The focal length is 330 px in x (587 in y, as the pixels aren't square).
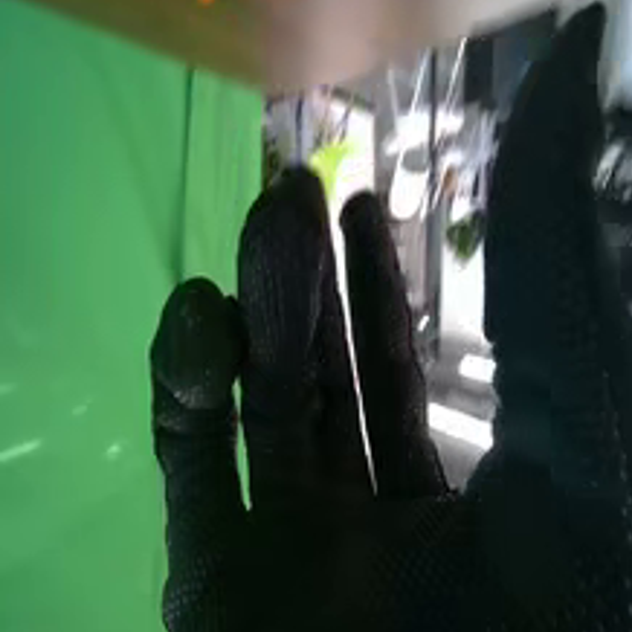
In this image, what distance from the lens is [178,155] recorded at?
1.148 meters

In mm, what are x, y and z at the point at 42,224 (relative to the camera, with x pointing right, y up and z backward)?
(-731, 137, -879)

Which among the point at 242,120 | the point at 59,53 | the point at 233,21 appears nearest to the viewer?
the point at 233,21

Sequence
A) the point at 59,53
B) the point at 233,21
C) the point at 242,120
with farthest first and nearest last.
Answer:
the point at 242,120, the point at 59,53, the point at 233,21

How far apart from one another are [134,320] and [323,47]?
0.910 m

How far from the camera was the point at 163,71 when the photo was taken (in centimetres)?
109.4

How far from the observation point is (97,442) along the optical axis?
1.002 meters

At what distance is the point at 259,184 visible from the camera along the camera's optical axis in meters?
1.407

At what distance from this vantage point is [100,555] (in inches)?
40.39

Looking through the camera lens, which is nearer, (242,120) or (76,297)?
(76,297)

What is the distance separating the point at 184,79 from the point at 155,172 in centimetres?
21.9

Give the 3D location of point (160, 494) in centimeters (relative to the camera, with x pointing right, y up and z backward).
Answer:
(-54.2, -35.1, -115.2)

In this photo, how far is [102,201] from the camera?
975 mm

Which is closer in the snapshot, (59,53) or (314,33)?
(314,33)

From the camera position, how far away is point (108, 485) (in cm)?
103.0

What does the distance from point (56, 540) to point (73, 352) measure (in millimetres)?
311

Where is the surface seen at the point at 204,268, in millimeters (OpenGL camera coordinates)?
(-417, 101, -1232)

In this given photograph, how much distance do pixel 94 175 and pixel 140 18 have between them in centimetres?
77.6

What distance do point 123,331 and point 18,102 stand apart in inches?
16.26

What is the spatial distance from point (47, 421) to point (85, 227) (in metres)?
0.322

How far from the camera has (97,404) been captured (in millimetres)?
996

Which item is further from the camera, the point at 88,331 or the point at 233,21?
the point at 88,331

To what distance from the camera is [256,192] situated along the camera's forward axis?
1.401m
